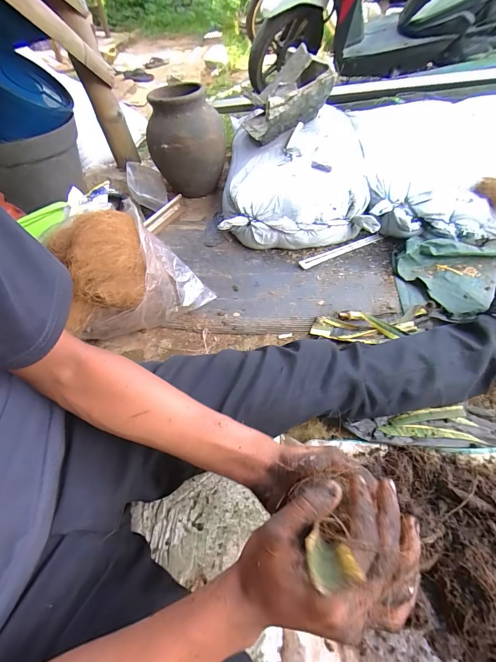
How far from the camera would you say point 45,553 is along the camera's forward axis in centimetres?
27.7

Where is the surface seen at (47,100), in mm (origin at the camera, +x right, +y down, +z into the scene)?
(-557, -640, 866)

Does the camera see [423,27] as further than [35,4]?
Yes

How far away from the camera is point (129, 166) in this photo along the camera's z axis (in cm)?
103.7

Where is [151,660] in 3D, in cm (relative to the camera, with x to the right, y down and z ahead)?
(-6.3, 21.3, 20.2)

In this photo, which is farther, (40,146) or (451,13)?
(451,13)

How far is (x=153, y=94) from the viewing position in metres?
0.913

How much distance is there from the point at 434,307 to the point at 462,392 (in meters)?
0.214

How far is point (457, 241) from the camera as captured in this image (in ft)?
2.638

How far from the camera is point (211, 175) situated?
109.4 cm

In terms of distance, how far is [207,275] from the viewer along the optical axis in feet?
2.863

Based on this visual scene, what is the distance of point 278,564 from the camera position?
197 mm

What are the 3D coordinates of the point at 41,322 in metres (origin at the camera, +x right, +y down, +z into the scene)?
(-0.172, -0.007, 0.260)

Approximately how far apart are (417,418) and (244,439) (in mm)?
399

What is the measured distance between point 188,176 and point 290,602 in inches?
43.79

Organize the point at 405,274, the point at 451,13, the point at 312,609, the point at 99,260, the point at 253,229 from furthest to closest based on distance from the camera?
the point at 451,13 → the point at 253,229 → the point at 405,274 → the point at 99,260 → the point at 312,609

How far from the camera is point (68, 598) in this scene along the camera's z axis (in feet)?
0.899

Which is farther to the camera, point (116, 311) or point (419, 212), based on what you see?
point (419, 212)

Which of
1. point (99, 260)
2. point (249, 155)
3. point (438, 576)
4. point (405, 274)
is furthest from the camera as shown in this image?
point (249, 155)

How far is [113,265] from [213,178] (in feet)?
2.239

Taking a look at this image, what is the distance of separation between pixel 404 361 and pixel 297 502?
0.401 meters

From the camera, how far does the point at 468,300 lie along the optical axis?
0.710m

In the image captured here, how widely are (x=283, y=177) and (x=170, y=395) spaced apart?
0.776 meters
